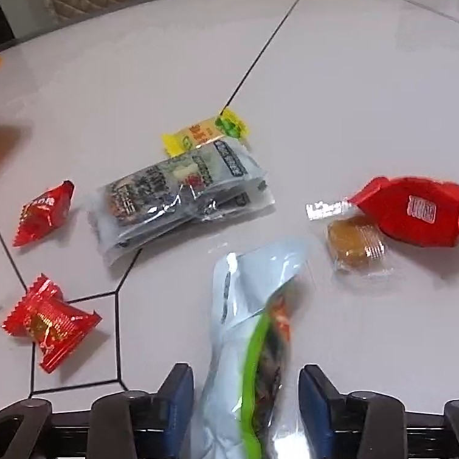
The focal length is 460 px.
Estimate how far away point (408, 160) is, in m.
0.232
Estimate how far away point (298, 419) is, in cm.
16.7
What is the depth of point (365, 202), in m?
0.189
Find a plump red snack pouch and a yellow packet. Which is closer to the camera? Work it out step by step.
Plump red snack pouch: at (422, 211), depth: about 18.1 cm
Yellow packet: at (227, 124), depth: about 24.6 cm
Compare the depths: 18.1 < 24.6
Answer: plump red snack pouch
